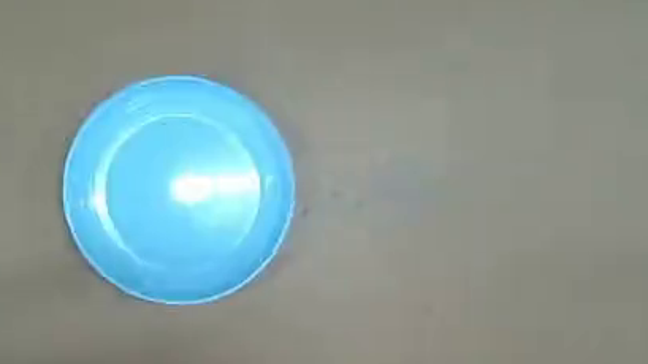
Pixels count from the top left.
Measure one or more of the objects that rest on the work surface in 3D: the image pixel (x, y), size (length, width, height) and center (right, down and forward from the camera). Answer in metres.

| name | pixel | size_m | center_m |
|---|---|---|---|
| blue plate | [178, 189] | [0.193, 0.192, 0.019] | [-0.126, 0.008, 0.535] |

